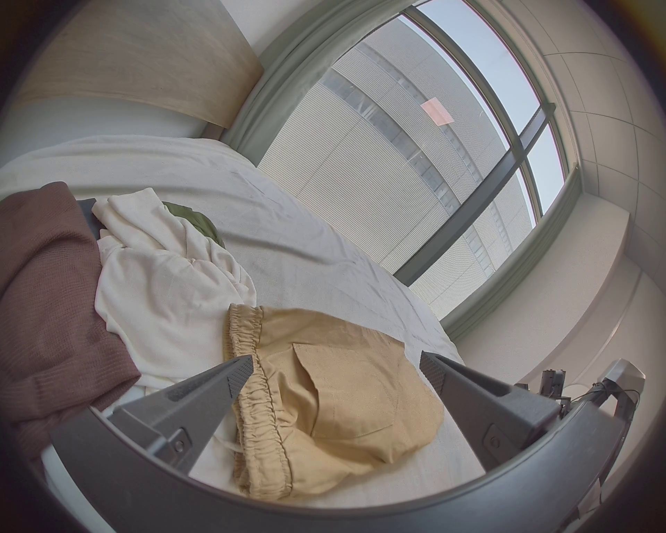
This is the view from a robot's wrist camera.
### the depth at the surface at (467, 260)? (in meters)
Maybe 1.373m.

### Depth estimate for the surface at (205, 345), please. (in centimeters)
Maybe 12.5cm.

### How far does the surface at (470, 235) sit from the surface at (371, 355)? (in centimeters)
Estimated: 152.4cm.

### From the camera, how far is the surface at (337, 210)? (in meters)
About 1.178m from the camera.

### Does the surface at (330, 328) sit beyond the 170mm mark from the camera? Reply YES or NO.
YES

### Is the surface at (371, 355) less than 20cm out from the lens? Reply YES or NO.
NO

